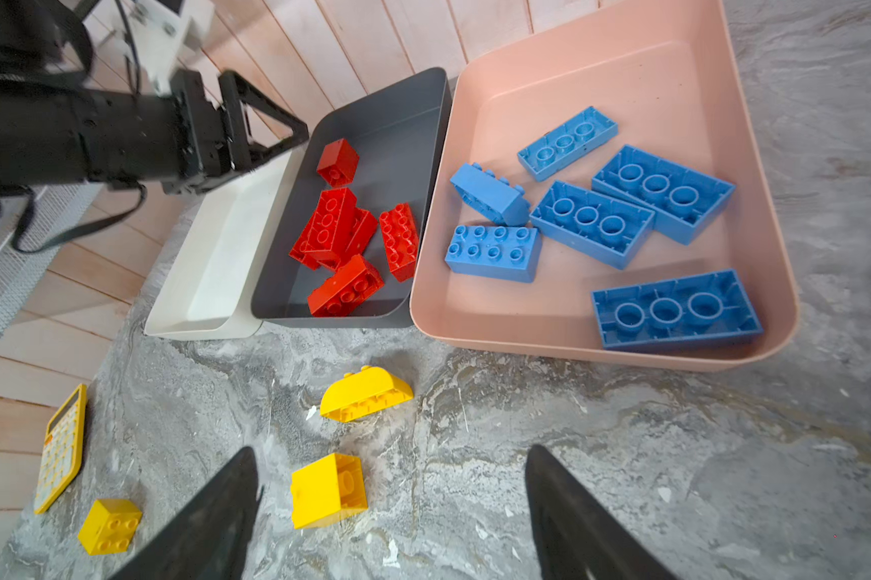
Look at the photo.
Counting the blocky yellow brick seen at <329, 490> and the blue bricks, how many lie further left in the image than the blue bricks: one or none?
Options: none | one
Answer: one
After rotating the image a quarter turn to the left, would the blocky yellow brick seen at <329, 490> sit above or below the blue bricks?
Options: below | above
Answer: below
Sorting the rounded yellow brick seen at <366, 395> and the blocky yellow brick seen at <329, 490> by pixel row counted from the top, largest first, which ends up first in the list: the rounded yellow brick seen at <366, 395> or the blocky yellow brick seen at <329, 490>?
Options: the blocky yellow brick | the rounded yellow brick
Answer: the blocky yellow brick
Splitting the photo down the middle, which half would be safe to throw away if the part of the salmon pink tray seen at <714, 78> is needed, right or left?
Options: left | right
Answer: left
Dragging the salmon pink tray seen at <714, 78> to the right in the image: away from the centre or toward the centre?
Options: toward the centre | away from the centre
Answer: away from the centre
